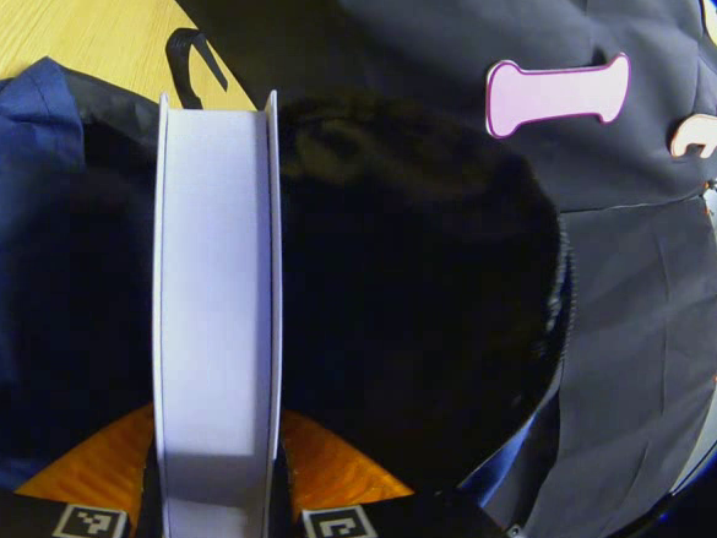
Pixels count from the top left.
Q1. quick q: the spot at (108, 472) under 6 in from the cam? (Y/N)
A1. Y.

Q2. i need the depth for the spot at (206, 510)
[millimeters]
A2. 100 mm.

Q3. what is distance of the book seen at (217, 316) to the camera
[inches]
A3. 4.3 in.

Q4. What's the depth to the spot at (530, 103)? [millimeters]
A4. 501 mm.

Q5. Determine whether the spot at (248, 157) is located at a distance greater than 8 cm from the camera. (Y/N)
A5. Y.

